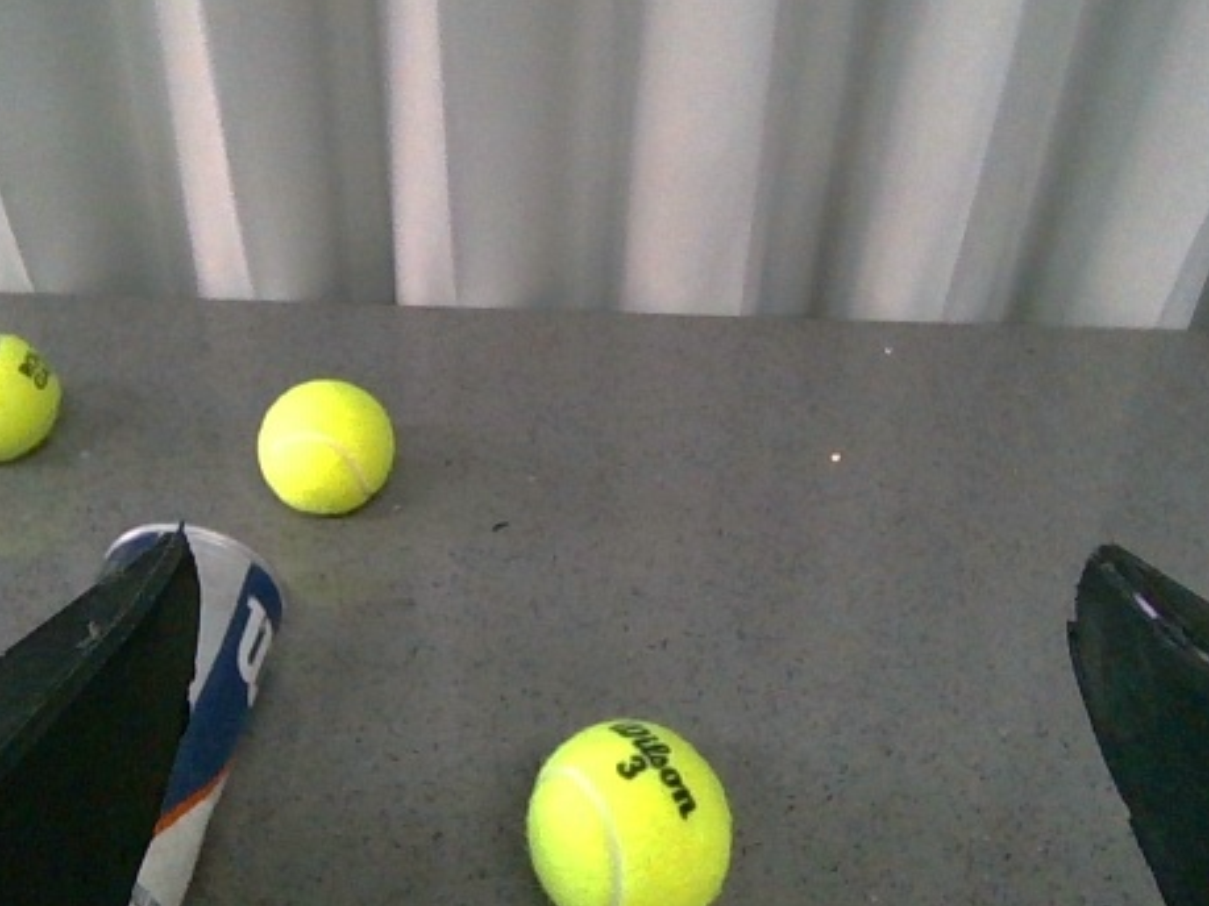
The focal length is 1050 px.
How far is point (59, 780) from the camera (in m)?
0.08
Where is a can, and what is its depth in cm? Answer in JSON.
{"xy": [219, 678], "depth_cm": 39.6}
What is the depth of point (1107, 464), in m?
0.58
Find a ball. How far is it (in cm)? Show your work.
Location: (628, 828)
Opposite edges: (527, 807), (730, 854)
Span in the image = sqrt((730 - 527)^2 + (854 - 807)^2) = 208 px
True span: about 6.7 cm
Depth = focal length * true span / span in the image = 1050 * 6.7 / 208 = 33.8 cm
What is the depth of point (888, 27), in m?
0.65
